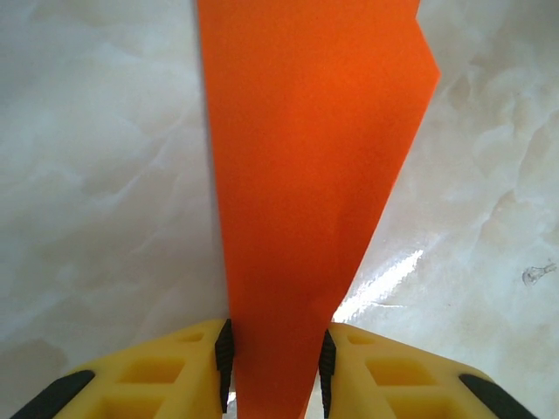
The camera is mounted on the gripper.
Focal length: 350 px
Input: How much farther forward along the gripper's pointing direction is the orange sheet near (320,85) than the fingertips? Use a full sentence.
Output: Along where the gripper points, the separation between its tips and the orange sheet near (320,85) is 3.3 centimetres.
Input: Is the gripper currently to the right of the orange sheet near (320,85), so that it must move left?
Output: no
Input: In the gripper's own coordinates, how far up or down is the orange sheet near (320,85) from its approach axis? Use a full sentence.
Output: The up/down offset of the orange sheet near (320,85) from the tool axis, in the gripper's frame, is 6.2 centimetres up.
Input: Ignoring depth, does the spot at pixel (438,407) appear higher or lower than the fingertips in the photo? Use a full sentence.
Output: In the photo, the spot at pixel (438,407) appears lower than the fingertips.
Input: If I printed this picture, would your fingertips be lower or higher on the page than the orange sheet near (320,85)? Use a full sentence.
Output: In the picture, the fingertips appear lower than the orange sheet near (320,85).
